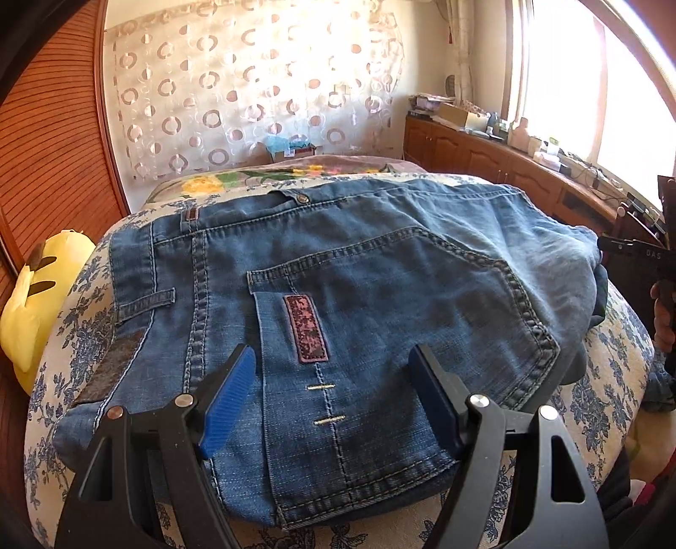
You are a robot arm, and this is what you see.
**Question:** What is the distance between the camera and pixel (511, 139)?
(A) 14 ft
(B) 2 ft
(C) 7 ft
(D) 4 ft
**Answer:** (D) 4 ft

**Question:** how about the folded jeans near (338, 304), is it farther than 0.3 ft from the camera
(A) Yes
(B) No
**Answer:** (A) Yes

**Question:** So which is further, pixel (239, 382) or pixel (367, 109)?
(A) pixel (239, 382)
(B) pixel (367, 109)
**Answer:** (B) pixel (367, 109)

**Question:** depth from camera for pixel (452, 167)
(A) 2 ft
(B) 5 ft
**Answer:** (B) 5 ft

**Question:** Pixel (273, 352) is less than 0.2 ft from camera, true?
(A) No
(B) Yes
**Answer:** (A) No

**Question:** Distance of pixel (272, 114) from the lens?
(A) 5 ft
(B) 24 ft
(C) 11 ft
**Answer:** (A) 5 ft

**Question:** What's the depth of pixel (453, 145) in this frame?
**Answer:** 5 ft

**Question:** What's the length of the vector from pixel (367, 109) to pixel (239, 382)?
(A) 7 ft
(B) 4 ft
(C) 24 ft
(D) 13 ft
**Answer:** (A) 7 ft

